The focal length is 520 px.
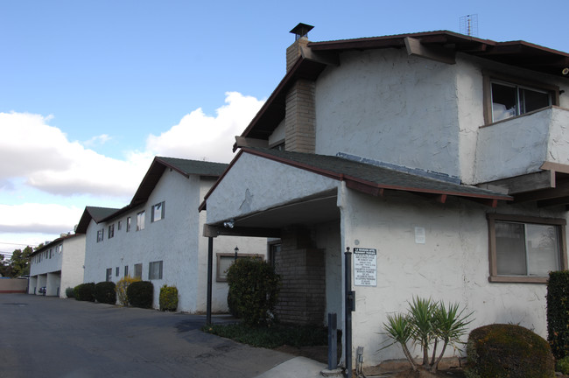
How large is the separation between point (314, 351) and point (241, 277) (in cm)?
314

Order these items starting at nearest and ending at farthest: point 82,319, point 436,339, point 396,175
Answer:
point 436,339
point 396,175
point 82,319

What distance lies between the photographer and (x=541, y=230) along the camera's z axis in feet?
35.3

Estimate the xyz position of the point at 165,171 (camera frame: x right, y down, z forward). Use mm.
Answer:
(-5677, -811, 24812)

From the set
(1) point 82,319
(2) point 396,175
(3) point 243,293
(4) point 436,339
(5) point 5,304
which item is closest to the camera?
(4) point 436,339

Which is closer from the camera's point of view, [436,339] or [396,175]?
[436,339]

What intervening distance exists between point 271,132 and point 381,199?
8.55 meters

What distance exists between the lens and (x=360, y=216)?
27.6 feet

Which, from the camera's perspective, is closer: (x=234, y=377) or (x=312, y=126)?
(x=234, y=377)

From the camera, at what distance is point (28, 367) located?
961cm

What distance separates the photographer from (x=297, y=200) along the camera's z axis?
9.73 metres

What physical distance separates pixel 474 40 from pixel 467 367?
5.83 m

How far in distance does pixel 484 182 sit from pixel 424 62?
290 cm

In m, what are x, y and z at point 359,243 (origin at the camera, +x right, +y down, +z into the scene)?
(1.19, 0.87, 8.34)

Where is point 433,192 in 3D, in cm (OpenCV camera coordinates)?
(233, 5, 816)

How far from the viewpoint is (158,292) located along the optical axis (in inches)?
941

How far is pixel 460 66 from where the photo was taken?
10297 mm

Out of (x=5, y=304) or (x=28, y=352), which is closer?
(x=28, y=352)

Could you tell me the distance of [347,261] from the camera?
7.93 metres

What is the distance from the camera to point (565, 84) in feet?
38.2

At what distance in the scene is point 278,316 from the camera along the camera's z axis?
14.0m

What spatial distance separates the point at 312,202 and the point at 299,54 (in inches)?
235

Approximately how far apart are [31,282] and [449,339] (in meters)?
66.4
